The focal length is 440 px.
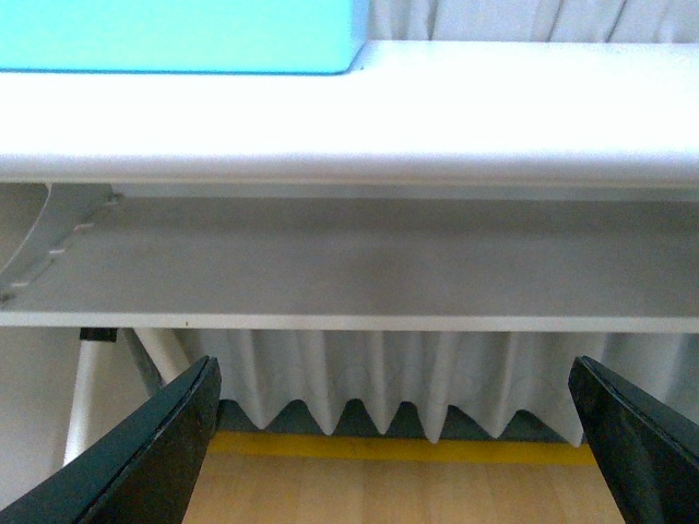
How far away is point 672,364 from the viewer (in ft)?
2.498

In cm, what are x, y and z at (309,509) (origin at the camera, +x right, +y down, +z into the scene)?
(-7.1, 43.2, 77.6)

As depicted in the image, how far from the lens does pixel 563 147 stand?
0.658 feet

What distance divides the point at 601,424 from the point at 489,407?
0.808m

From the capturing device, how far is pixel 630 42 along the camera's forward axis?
52.5cm

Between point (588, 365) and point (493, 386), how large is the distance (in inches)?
31.23

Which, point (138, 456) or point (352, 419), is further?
point (352, 419)

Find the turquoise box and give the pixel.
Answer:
(180, 36)

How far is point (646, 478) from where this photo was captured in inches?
3.07

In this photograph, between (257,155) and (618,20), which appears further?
(618,20)

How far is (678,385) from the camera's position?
0.759 m

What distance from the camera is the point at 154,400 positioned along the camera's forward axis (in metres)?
0.082

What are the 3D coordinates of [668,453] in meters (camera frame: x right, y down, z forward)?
(0.054, 0.031, 0.072)

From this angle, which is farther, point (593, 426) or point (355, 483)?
point (355, 483)

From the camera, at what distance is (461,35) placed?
1.720 ft

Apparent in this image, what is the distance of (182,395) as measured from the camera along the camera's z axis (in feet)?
0.272

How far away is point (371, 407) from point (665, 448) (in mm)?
806
